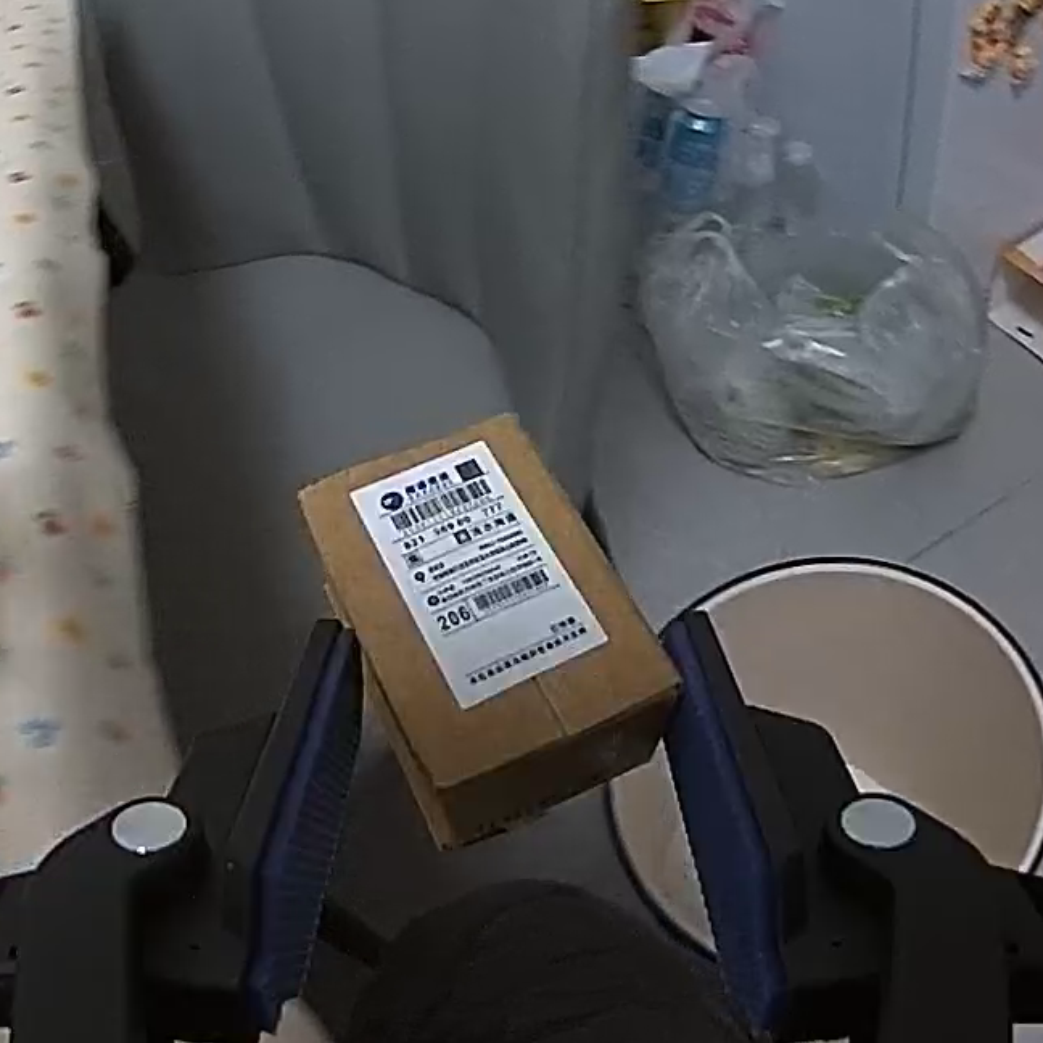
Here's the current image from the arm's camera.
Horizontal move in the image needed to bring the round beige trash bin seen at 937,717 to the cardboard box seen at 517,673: left.
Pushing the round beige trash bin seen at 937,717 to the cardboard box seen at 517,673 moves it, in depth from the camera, closer
